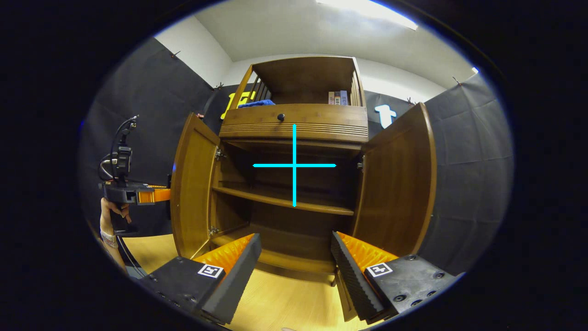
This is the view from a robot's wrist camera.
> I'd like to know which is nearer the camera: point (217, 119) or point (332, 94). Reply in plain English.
Point (332, 94) is nearer the lens.
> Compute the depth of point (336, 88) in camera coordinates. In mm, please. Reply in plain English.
Maybe 820 mm.
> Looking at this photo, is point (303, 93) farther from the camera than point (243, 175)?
yes
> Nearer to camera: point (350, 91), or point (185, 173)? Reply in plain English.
It looks like point (185, 173) is nearer.
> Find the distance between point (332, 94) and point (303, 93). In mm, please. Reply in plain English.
About 307 mm.
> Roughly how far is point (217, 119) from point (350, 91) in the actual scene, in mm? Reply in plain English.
Just about 1077 mm.
